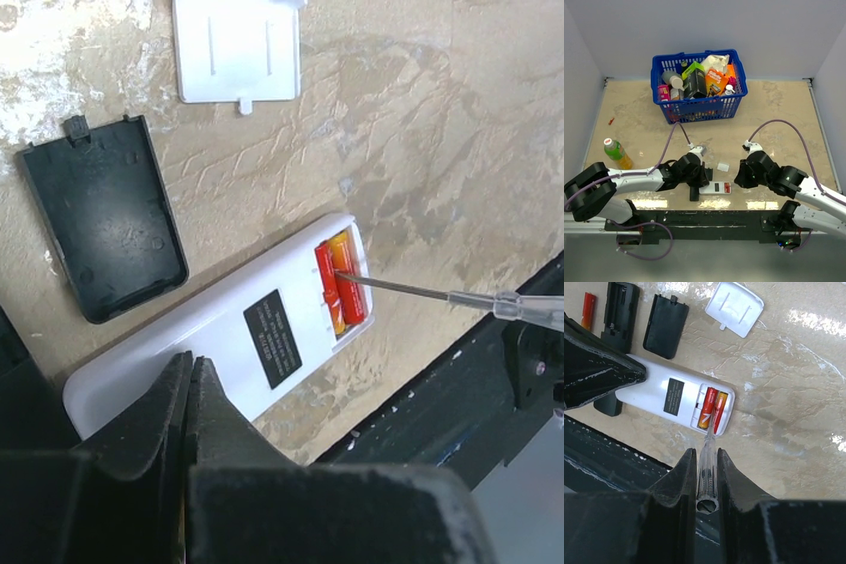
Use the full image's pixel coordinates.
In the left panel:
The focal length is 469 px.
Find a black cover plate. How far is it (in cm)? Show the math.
Pixel: (103, 216)
Edges: (70, 117), (149, 300)
Size in the image = √((149 - 70)² + (300 - 117)²) = 199 px
Physical size ≈ 6.1 cm
Distance = focal length × physical size / size in the image = 469 × 6.1 / 199 = 14.4 cm
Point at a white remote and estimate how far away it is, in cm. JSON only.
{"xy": [220, 339], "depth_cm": 16.2}
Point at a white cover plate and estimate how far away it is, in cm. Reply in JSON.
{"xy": [237, 51], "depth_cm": 15.8}
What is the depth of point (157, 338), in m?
0.15
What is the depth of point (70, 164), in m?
0.14
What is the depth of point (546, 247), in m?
0.31
